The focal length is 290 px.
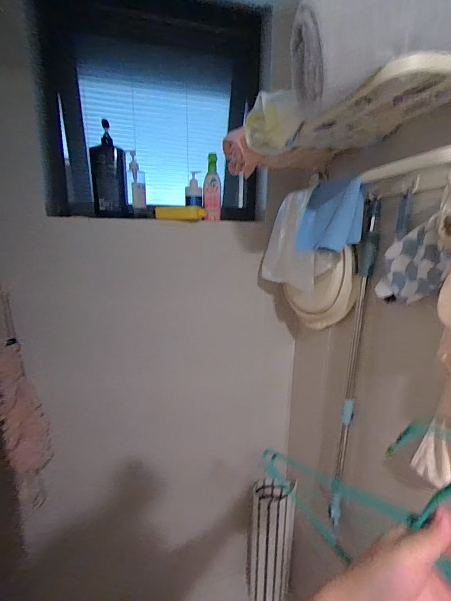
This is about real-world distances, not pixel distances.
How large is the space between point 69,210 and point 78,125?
1.103 ft

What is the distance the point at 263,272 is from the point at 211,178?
0.380 metres

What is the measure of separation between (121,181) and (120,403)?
838mm

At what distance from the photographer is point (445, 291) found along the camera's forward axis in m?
0.462

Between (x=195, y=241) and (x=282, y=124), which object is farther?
(x=195, y=241)

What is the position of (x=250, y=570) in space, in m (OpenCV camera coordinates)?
(0.109, 1.197, 1.295)

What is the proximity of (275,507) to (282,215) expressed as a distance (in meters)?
1.148

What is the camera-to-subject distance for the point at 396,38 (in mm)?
382

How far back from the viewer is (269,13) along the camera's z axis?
3.107 feet

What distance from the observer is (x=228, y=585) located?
134.1 centimetres

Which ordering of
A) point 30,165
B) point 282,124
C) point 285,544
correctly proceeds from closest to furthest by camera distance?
point 282,124
point 30,165
point 285,544

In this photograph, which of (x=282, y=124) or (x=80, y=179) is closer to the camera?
(x=282, y=124)

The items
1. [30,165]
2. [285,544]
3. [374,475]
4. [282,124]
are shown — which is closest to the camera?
[282,124]

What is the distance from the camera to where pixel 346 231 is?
64.4 centimetres

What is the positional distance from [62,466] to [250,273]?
3.436ft

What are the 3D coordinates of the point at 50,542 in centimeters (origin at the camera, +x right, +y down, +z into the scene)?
(-69.2, 95.9, 115.9)

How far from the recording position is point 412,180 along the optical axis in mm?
611

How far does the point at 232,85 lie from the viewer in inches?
44.72

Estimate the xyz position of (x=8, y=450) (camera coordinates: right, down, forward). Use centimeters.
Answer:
(-68.5, 47.4, 92.2)

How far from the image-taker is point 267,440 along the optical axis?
4.485 ft

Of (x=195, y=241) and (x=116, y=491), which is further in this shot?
(x=116, y=491)

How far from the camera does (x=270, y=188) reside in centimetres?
104.3

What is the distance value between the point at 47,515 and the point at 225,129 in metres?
1.656
